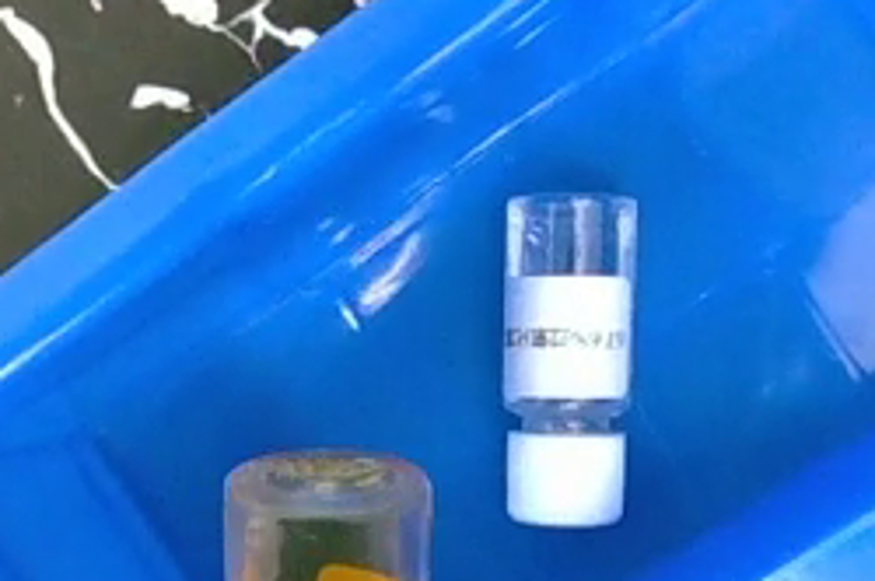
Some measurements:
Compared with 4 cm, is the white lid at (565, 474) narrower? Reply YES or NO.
YES

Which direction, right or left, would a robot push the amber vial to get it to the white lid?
right

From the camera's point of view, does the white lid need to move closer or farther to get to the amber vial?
closer

